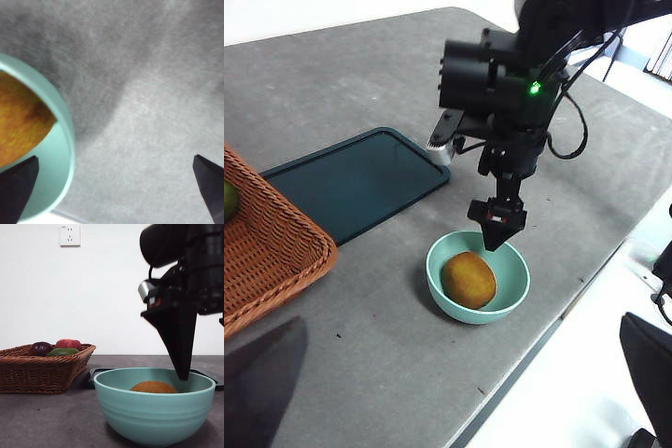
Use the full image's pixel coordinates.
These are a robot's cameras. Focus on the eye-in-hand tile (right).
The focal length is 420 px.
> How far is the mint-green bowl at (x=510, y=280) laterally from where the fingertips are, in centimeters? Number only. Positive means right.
5.3
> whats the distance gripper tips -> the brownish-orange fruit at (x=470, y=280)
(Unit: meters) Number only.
0.357
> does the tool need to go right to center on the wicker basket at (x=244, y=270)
no
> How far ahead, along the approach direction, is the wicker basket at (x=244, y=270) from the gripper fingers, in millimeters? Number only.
313
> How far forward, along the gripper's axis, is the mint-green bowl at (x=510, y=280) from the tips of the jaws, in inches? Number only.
13.6
